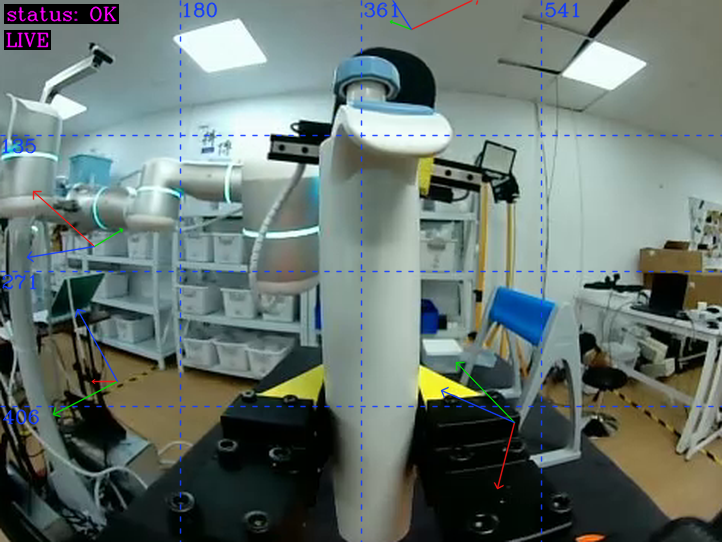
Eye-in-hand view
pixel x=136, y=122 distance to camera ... 2.9m.
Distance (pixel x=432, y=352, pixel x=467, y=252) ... 1.8m.
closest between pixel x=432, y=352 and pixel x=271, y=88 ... Pixel x=432, y=352.
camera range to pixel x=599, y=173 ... 2.5m.
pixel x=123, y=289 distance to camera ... 2.7m.
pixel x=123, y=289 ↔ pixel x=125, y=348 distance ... 0.6m.
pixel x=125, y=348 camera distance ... 2.5m.
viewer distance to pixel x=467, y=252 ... 2.5m.
